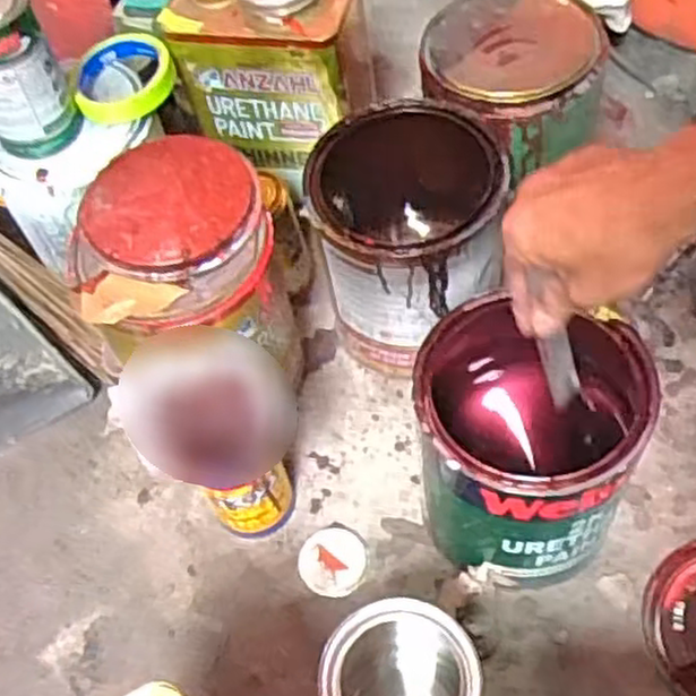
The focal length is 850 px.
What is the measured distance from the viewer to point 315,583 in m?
0.71

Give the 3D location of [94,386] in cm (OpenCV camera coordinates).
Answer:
(-24.3, 3.7, 81.3)

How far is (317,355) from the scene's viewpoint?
0.84 m

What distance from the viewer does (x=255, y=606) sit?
0.71m

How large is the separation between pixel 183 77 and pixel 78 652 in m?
0.50

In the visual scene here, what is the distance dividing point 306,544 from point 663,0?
26.15 inches

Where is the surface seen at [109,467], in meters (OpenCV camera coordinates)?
(-0.218, 0.109, 0.771)

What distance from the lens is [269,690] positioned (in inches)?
26.64

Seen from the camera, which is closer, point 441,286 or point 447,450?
point 447,450

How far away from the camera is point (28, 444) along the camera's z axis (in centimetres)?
78.1

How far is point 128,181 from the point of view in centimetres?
66.5

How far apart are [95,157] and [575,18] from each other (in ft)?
1.41

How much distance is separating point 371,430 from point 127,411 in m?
0.25

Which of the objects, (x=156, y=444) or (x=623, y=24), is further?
(x=623, y=24)

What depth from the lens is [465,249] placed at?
2.225ft

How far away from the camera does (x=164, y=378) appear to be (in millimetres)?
635

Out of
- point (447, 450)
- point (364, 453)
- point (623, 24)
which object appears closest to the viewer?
point (447, 450)

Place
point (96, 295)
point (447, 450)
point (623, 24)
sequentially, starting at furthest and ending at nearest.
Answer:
point (623, 24), point (96, 295), point (447, 450)

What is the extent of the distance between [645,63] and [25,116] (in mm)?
673

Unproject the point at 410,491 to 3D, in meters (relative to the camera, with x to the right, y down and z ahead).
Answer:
(0.055, 0.128, 0.758)

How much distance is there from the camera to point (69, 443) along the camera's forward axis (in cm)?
78.2

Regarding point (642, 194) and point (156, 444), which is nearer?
point (642, 194)

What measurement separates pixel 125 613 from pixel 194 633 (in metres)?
0.06
